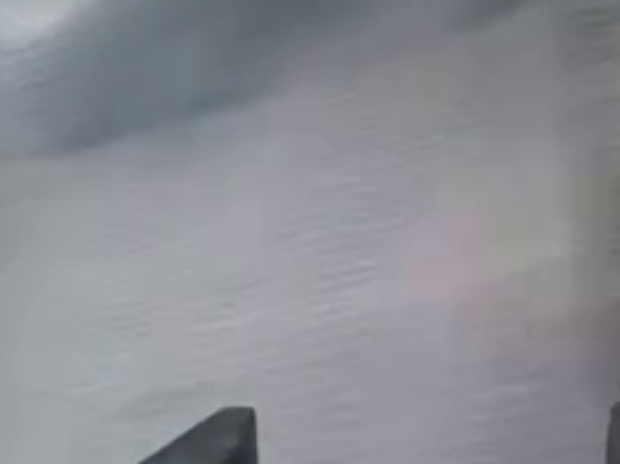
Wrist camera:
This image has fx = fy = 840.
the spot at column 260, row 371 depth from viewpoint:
17.8 centimeters
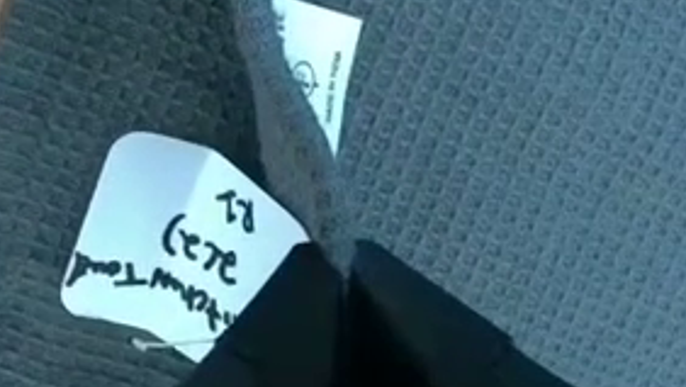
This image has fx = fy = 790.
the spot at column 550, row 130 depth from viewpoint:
15.9 centimeters
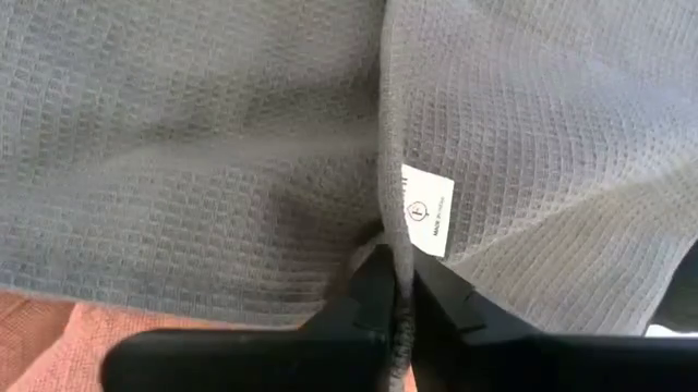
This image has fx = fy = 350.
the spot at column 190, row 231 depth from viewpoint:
10.0 centimeters
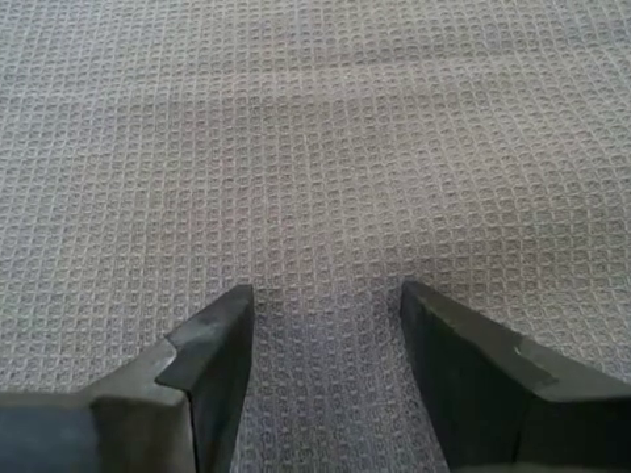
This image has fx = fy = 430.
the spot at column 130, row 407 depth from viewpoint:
4.0 centimeters
